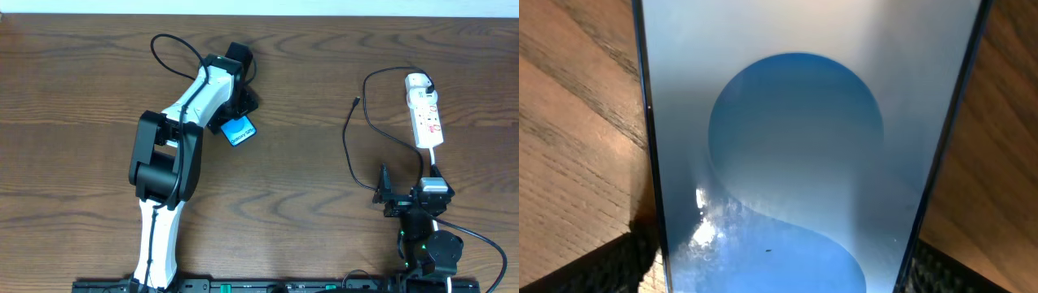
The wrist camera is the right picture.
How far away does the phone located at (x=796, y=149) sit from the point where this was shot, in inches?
2.9 in
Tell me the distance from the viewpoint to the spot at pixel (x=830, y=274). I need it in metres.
0.088 m
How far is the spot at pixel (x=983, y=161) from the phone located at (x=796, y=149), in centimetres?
5.7 cm
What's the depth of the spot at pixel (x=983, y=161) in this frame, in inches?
3.3 in
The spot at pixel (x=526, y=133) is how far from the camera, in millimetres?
81 mm
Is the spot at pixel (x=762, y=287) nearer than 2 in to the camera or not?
No
